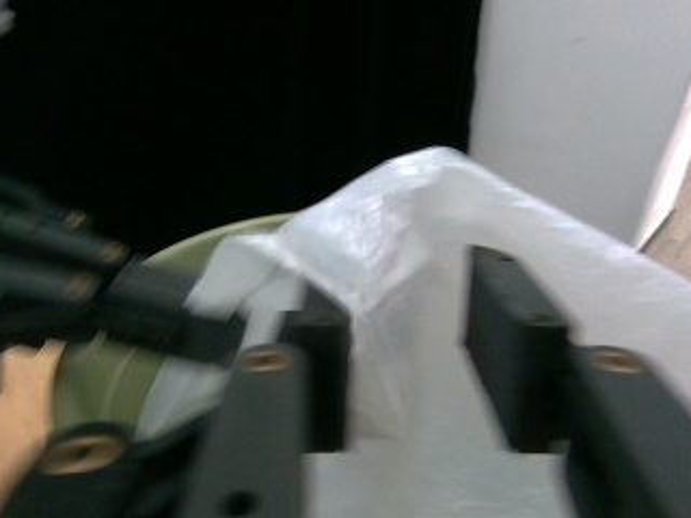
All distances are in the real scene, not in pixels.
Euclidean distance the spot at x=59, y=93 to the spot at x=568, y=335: 131.2 centimetres
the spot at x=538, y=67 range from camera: 165.7 centimetres
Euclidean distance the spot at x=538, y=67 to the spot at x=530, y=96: 10.2 centimetres
